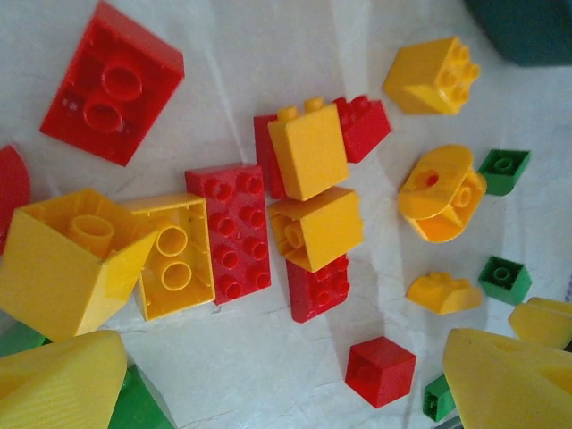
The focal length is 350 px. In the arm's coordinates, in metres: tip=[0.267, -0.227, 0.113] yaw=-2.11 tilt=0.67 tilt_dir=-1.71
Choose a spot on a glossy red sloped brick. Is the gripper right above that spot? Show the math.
Glossy red sloped brick: at (380, 371)
Where the gripper would land: (181, 269)
Offset right in the image: about 0.129 m
Offset up in the image: about -0.100 m
Image right, in the arm's axes = (cos(yaw), sin(yaw)) = (cos(-2.11), sin(-2.11)) = (-0.513, -0.858)
Image up, in the arm's axes = (-sin(yaw), cos(yaw)) = (0.858, -0.513)
Move = offset right * image right + offset up * image up = 0.129 * (-0.513, -0.858) + (-0.100) * (0.858, -0.513) = (-0.152, -0.059) m
New position = tip + move = (0.267, -0.227) + (-0.152, -0.059) = (0.115, -0.286) m
Distance to move = sqrt((-0.152)^2 + (-0.059)^2) = 0.163 m
Lined up (within 0.02 m)? 0.163 >= 0.02, so no
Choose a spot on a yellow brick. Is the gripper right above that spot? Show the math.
Yellow brick: at (307, 140)
Where the gripper would land: (181, 269)
Offset right in the image: about 0.059 m
Offset up in the image: about 0.054 m
Image right, in the arm's axes = (cos(yaw), sin(yaw)) = (cos(-2.11), sin(-2.11)) = (-0.513, -0.858)
Image up, in the arm's axes = (-sin(yaw), cos(yaw)) = (0.858, -0.513)
Move = offset right * image right + offset up * image up = 0.059 * (-0.513, -0.858) + 0.054 * (0.858, -0.513) = (0.016, -0.078) m
New position = tip + move = (0.267, -0.227) + (0.016, -0.078) = (0.283, -0.305) m
Distance to move = sqrt(0.016^2 + (-0.078)^2) = 0.080 m
Lined up (within 0.02 m)? 0.080 >= 0.02, so no
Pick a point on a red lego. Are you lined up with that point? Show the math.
Red lego: at (123, 73)
Where the gripper would land: (181, 269)
Offset right in the image: about -0.017 m
Offset up in the image: about 0.077 m
Image right, in the arm's axes = (cos(yaw), sin(yaw)) = (cos(-2.11), sin(-2.11)) = (-0.513, -0.858)
Image up, in the arm's axes = (-sin(yaw), cos(yaw)) = (0.858, -0.513)
Move = offset right * image right + offset up * image up = -0.017 * (-0.513, -0.858) + 0.077 * (0.858, -0.513) = (0.075, -0.025) m
New position = tip + move = (0.267, -0.227) + (0.075, -0.025) = (0.342, -0.252) m
Distance to move = sqrt(0.075^2 + (-0.025)^2) = 0.079 m
Lined up (within 0.02 m)? 0.079 >= 0.02, so no
